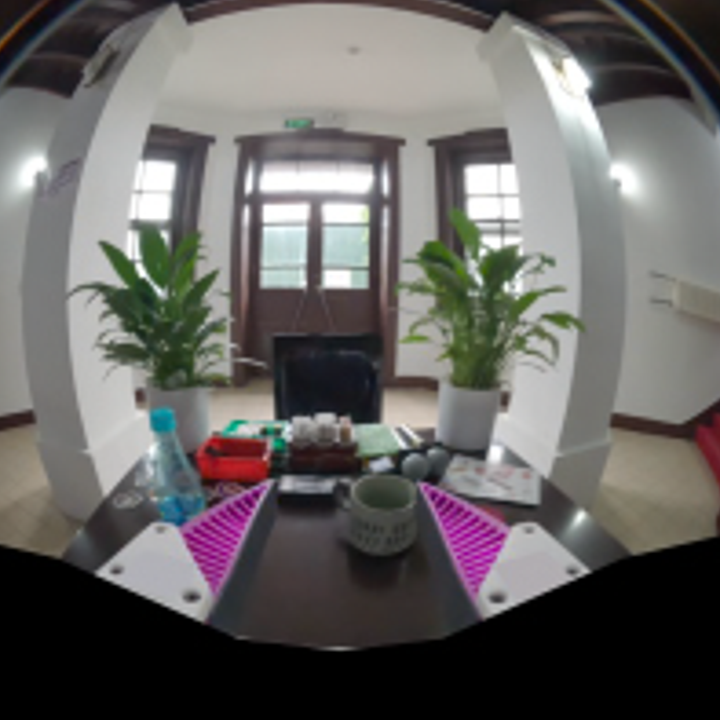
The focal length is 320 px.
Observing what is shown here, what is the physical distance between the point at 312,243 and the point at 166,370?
3.378m

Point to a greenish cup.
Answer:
(381, 509)

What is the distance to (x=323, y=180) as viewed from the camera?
3488mm

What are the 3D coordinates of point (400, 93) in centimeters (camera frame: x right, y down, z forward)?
(46.9, -275.7, 239.1)

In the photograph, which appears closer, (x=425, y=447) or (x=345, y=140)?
(x=425, y=447)

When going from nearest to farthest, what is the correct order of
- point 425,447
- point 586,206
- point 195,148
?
point 425,447, point 586,206, point 195,148

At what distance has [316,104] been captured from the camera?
8.868ft

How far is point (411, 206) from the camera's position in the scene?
3333mm

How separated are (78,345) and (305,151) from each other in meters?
3.467

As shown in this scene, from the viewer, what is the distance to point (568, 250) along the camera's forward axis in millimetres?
1081

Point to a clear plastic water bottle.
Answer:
[177,465]

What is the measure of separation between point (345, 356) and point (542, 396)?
929 millimetres

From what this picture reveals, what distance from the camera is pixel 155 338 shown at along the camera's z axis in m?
0.573

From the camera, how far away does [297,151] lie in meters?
3.271

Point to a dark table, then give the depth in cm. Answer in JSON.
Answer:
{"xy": [316, 593], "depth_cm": 31.1}

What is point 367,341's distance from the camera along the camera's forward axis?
1290 millimetres

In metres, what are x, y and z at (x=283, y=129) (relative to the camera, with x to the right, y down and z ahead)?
(-0.859, -2.717, 2.948)

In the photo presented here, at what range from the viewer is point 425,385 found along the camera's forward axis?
378.3cm

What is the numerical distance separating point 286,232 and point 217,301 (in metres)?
1.193

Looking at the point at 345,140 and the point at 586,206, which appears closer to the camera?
the point at 586,206
